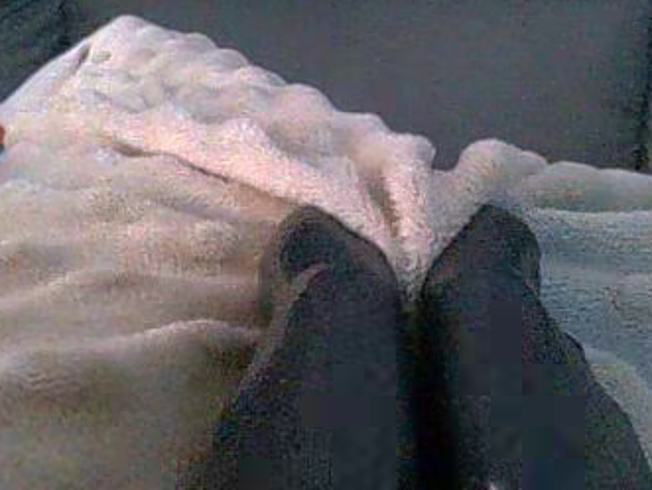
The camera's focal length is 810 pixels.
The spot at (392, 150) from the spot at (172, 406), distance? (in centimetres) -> The distance is about 5.0 cm.
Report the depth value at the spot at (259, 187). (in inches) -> 4.8 in, roughly.
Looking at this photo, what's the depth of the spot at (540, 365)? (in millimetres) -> I'd say 66 mm.
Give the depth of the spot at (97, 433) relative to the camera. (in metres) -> Its depth is about 0.075 m.
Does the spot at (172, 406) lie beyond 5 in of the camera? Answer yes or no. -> No
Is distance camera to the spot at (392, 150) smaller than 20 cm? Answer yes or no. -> Yes
